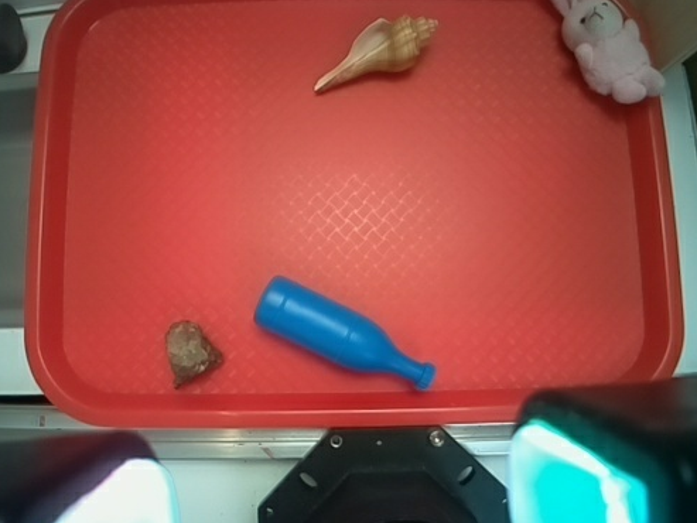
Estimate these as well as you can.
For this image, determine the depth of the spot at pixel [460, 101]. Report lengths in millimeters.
323 millimeters.
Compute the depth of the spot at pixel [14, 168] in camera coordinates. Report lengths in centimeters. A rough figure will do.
31 centimeters.
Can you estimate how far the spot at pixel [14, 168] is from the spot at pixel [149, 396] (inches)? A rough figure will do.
7 inches.
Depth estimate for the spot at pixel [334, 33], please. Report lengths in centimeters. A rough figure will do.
33 centimeters.
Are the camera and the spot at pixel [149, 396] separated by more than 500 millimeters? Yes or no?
No.
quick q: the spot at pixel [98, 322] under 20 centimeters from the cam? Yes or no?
No.
